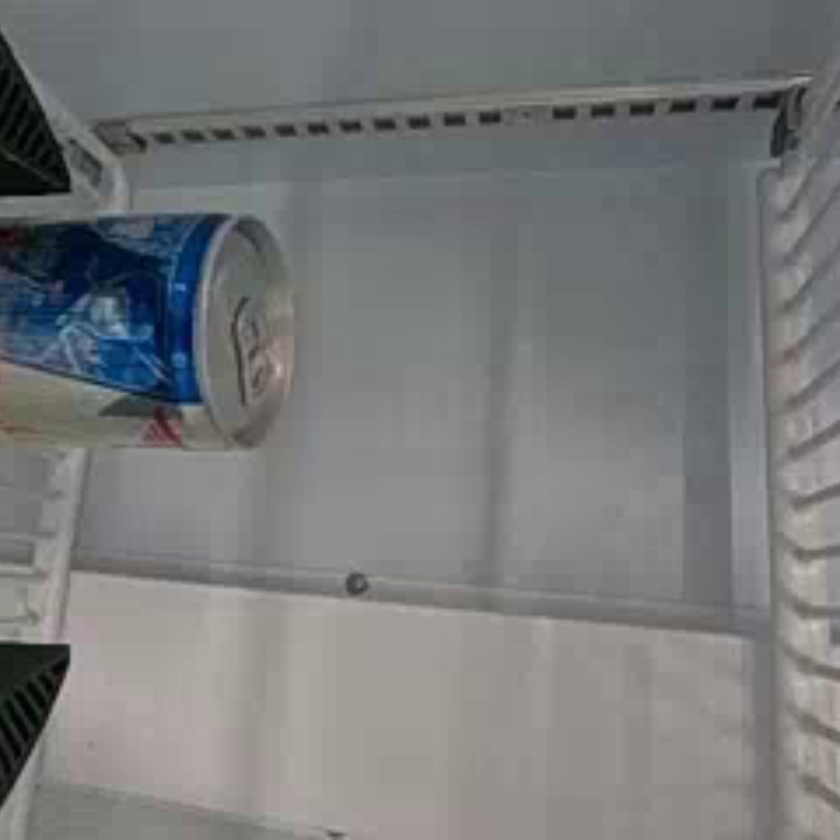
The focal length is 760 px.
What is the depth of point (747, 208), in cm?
30.4
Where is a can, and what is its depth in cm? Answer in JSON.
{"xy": [82, 334], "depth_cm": 15.1}
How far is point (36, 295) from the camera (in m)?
0.154
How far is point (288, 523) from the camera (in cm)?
32.8
